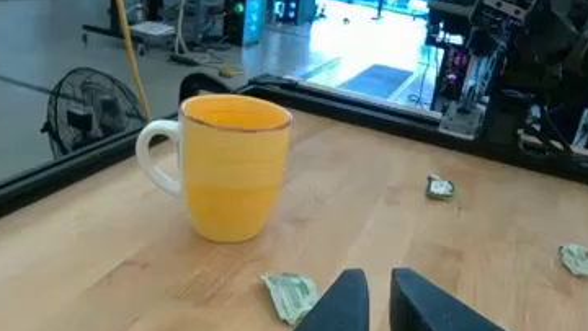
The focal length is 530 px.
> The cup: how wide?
~11.9 centimeters
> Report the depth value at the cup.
~37.6 centimeters
